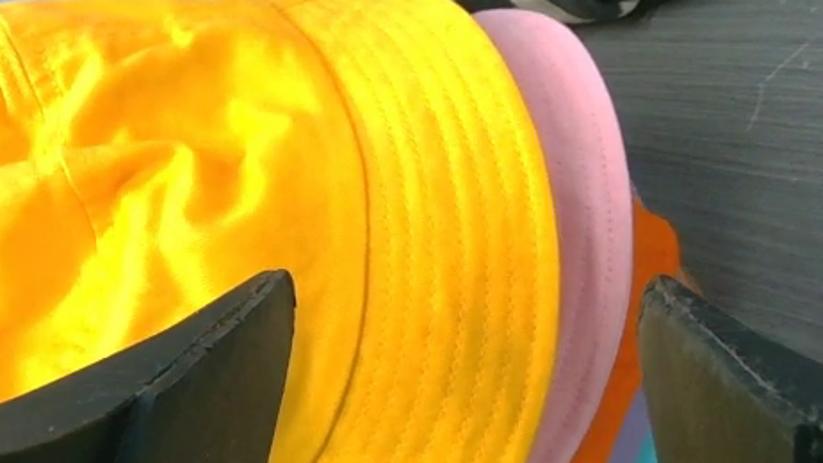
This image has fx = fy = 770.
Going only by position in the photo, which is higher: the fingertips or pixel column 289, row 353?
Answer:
the fingertips
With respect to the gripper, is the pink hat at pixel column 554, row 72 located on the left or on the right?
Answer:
right
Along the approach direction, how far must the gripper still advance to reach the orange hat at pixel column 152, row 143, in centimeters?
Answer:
5
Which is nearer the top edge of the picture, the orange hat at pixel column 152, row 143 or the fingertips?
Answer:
the orange hat at pixel column 152, row 143
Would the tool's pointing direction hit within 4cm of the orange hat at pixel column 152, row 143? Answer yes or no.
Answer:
no
